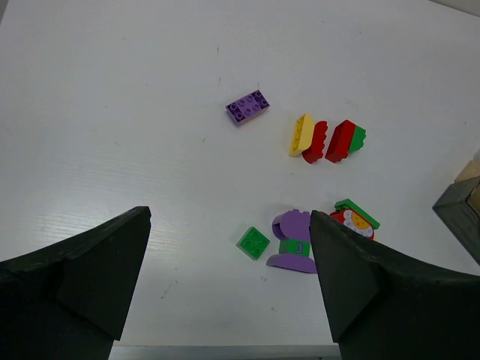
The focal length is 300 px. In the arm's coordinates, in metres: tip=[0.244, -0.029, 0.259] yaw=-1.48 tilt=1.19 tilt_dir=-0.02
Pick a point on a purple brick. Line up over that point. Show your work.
Purple brick: at (249, 106)
Where the gripper would land: (183, 249)
Offset right in the picture ≈ 0.081 m
Offset up in the picture ≈ 0.208 m
Picture right, in the arm's axes = (cos(yaw), sin(yaw)) = (cos(-1.48), sin(-1.48)) = (0.091, -0.996)
Picture up, in the arm's axes = (-sin(yaw), cos(yaw)) = (0.996, 0.091)
Move = offset right × picture right + offset up × picture up = 0.081 × (0.091, -0.996) + 0.208 × (0.996, 0.091) = (0.215, -0.062) m
Target = tip + move = (0.244, -0.029) + (0.215, -0.062) = (0.459, -0.091) m
Length of the move = √(0.215² + (-0.062)²) = 0.224 m
Lined up already (within 0.02 m)? 0.224 ≥ 0.02, so no
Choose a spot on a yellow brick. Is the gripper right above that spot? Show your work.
Yellow brick: at (305, 124)
Where the gripper would land: (183, 249)
Offset right in the picture ≈ 0.166 m
Offset up in the picture ≈ 0.187 m
Picture right, in the arm's axes = (cos(yaw), sin(yaw)) = (cos(-1.48), sin(-1.48)) = (0.091, -0.996)
Picture up, in the arm's axes = (-sin(yaw), cos(yaw)) = (0.996, 0.091)
Move = offset right × picture right + offset up × picture up = 0.166 × (0.091, -0.996) + 0.187 × (0.996, 0.091) = (0.201, -0.148) m
Target = tip + move = (0.244, -0.029) + (0.201, -0.148) = (0.445, -0.177) m
Length of the move = √(0.201² + (-0.148)²) = 0.250 m
Lined up (within 0.02 m)? 0.250 ≥ 0.02, so no
